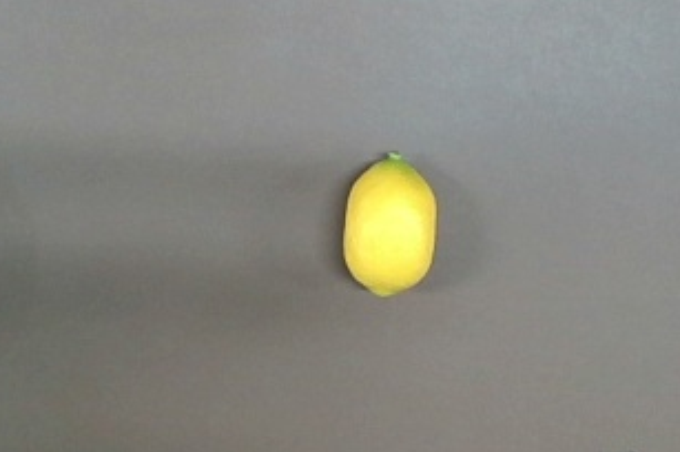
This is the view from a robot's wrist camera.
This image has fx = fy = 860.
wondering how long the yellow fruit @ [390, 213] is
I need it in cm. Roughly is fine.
9 centimeters.

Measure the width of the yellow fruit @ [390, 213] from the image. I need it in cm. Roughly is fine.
6 centimeters.

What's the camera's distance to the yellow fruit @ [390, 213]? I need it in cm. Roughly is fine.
54 centimeters.

